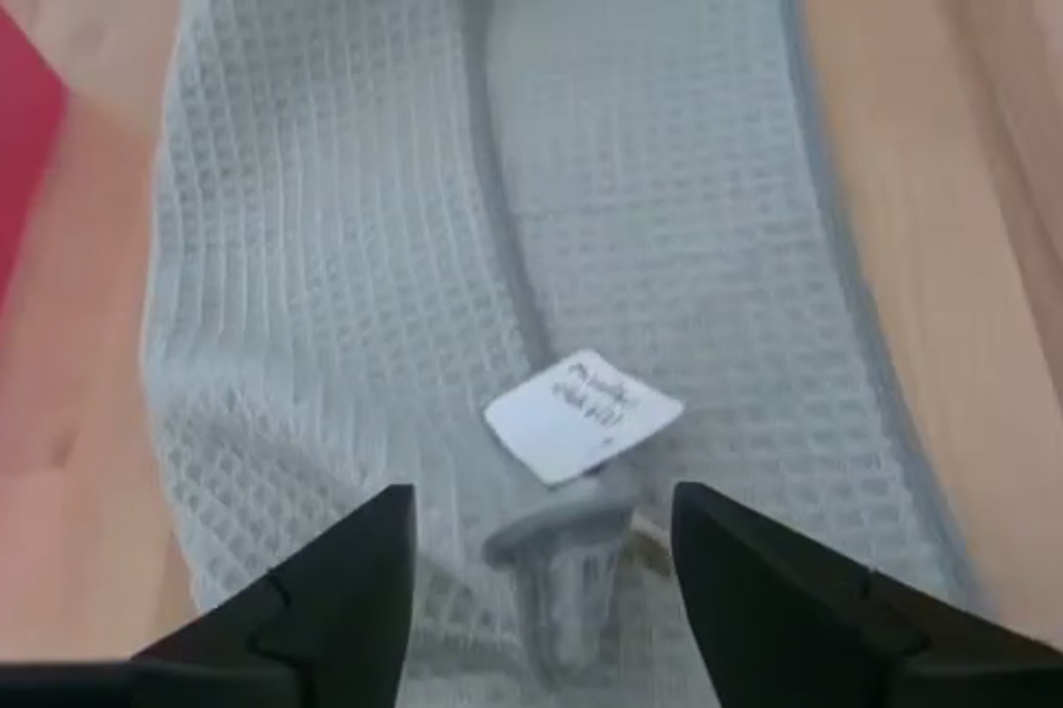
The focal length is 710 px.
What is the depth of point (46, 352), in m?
0.26
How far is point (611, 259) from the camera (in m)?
0.20
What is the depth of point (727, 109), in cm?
21.1
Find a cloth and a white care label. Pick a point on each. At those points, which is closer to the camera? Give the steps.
Cloth: at (485, 185), depth: about 22.5 cm
White care label: at (581, 411), depth: about 18.2 cm
Comparison: 18.2 < 22.5
Closer to the camera: white care label
